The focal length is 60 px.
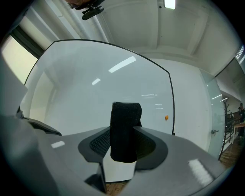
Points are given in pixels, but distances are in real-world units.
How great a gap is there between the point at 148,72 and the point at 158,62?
1299 millimetres

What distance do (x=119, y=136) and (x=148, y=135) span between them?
5.5 cm

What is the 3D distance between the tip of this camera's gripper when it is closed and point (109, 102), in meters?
0.152

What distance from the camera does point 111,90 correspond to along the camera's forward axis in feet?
0.871

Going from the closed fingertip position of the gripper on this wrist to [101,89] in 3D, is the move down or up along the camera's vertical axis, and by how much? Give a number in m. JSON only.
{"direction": "up", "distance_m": 0.086}

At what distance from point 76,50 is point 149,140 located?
52.5 cm

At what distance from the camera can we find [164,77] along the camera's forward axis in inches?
18.38

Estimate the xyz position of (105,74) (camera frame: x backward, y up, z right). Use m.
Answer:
(-0.276, 0.113, -0.088)

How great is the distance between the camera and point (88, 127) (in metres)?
0.192

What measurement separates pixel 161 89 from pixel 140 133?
1.431 ft

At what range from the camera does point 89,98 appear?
0.223 m

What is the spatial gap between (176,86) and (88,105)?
4.361ft

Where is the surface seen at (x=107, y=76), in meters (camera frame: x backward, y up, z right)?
(-0.278, 0.104, -0.078)

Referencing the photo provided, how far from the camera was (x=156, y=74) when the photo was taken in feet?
1.418

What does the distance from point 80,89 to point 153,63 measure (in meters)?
0.609

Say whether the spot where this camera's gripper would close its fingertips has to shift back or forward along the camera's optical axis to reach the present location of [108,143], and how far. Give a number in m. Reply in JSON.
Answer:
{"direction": "back", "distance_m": 0.020}

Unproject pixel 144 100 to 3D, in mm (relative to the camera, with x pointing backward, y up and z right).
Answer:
(-313, -17, 123)

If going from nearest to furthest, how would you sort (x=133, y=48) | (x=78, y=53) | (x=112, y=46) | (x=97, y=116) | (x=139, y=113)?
1. (x=139, y=113)
2. (x=97, y=116)
3. (x=78, y=53)
4. (x=112, y=46)
5. (x=133, y=48)

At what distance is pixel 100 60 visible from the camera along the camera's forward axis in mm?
291

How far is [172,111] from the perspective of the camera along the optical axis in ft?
1.253

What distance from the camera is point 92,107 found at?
0.717 feet

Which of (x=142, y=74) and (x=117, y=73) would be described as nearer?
(x=117, y=73)

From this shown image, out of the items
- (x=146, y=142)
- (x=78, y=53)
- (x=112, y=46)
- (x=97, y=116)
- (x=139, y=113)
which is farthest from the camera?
(x=112, y=46)

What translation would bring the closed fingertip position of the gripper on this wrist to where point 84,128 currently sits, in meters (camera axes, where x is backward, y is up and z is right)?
(-0.080, -0.072, -0.142)

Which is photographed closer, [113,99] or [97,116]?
[97,116]

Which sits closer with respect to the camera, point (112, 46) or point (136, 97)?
point (136, 97)

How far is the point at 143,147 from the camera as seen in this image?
6.5 centimetres
